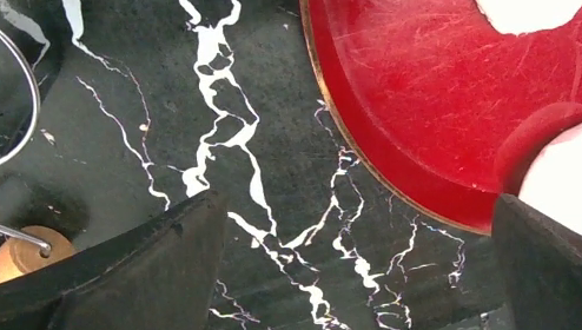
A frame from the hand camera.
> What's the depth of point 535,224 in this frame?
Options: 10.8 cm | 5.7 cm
10.8 cm
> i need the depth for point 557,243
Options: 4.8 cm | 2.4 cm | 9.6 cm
9.6 cm
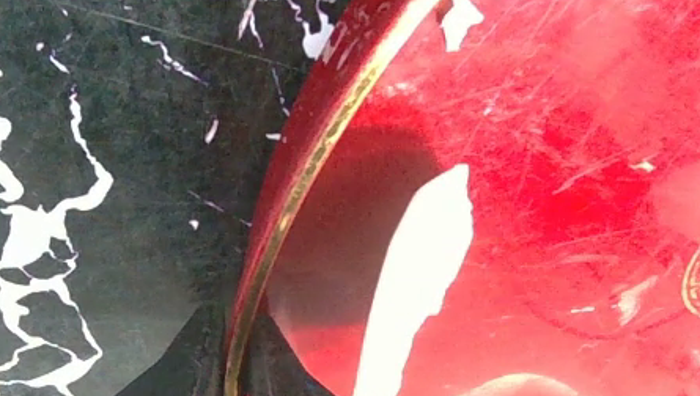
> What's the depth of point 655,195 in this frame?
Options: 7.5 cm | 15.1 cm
15.1 cm
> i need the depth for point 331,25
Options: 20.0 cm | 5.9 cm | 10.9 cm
10.9 cm
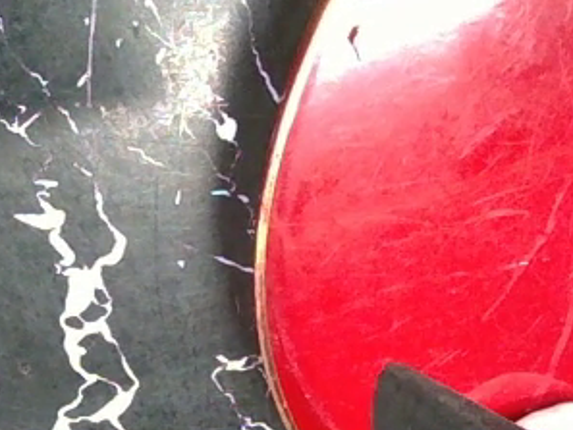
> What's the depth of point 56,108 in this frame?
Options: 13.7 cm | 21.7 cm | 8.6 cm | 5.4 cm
21.7 cm
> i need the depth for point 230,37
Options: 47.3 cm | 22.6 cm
22.6 cm
